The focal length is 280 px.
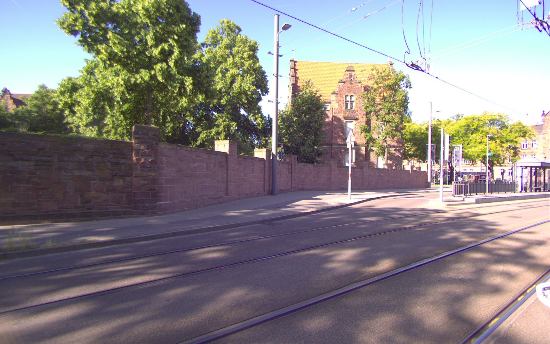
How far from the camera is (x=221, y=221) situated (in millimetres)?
8302

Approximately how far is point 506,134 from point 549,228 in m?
50.5

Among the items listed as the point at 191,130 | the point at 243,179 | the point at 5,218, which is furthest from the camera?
the point at 191,130

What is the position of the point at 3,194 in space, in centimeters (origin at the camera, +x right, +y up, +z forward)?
(-693, -49, 714)

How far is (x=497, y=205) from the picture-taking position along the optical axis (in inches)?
587

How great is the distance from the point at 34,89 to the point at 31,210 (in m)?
71.1

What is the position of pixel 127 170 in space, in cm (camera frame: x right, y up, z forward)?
(-461, 9, 870)

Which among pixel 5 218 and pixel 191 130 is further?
pixel 191 130

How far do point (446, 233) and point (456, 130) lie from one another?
55580 mm

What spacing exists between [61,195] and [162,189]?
105 inches

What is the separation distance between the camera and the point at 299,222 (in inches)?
346

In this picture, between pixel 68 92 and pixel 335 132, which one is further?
pixel 335 132

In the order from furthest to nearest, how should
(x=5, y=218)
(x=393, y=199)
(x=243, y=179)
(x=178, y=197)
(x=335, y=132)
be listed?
(x=335, y=132)
(x=393, y=199)
(x=243, y=179)
(x=178, y=197)
(x=5, y=218)

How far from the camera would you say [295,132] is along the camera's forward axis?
26.5 meters

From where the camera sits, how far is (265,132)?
34755 mm

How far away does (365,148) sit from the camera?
44.3 meters

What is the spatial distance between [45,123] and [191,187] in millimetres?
67749

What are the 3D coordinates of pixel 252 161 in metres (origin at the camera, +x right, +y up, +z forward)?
(-1.34, 0.67, 15.51)

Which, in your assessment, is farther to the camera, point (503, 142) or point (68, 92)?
point (503, 142)

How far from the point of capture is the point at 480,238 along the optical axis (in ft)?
22.7

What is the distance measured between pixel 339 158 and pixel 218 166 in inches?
1313

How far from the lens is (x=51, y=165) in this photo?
771 centimetres

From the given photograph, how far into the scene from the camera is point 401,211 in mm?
11899
